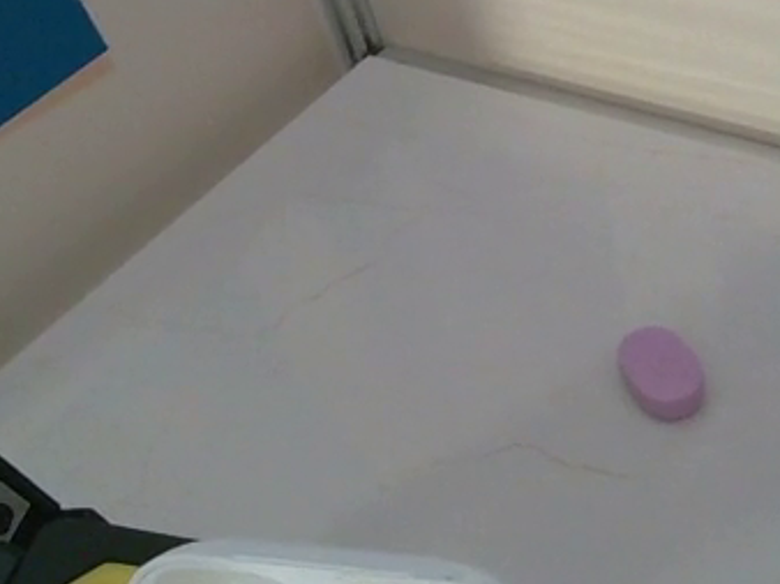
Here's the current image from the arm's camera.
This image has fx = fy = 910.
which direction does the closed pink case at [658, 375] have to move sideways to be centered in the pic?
left
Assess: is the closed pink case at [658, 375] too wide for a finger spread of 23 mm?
yes
